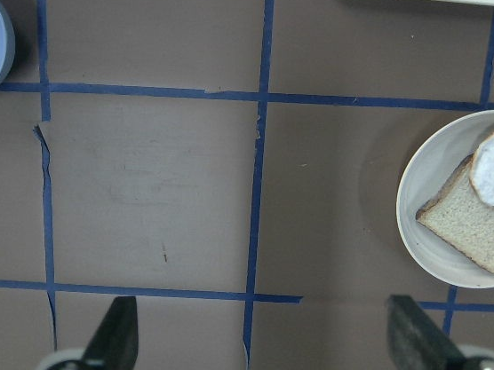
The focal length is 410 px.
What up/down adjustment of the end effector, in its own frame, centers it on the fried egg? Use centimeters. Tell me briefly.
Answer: Offset is 2.1 centimeters up.
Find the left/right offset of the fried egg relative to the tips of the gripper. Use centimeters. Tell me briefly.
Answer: Roughly 26.2 centimeters to the right for the fried egg.
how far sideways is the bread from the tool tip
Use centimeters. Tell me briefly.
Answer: For the bread: 25.4 centimeters to the right.
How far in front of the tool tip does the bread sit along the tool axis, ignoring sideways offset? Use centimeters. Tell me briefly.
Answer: I'd say 29.0 centimeters.
